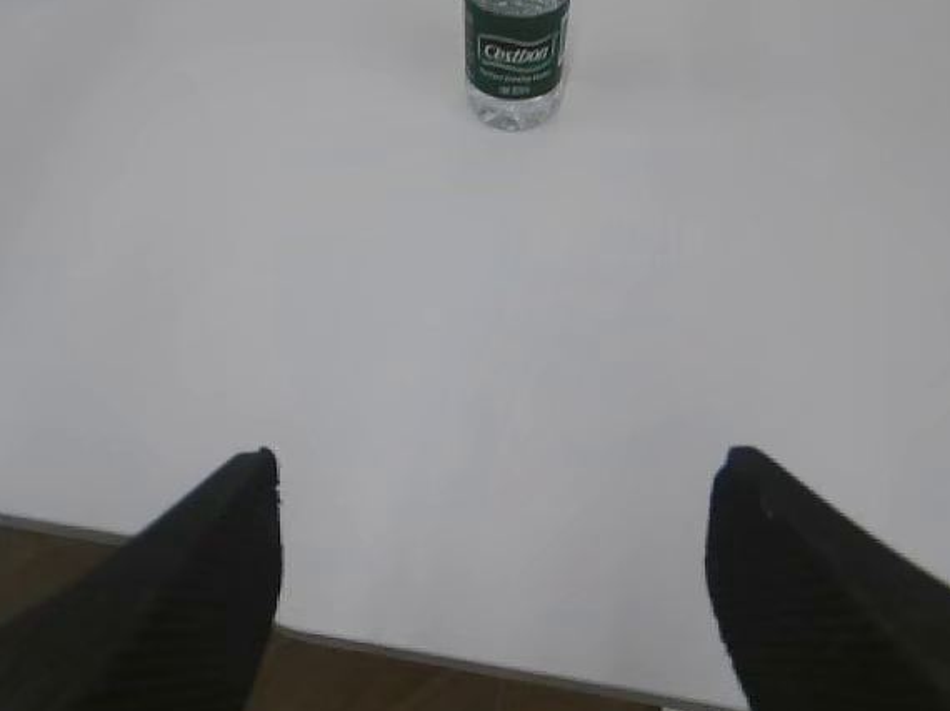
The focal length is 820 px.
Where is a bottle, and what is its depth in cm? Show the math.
Location: (519, 35)
Edge pixels: (464, 33), (567, 33)
Apparent size = 567 - 464 = 103 px
Actual size ≈ 5.3 cm
Depth = focal length * actual size / apparent size = 820 * 5.3 / 103 = 42.2 cm
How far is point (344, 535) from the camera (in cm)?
33.3
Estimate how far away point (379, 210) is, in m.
0.437
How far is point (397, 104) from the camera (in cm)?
48.5
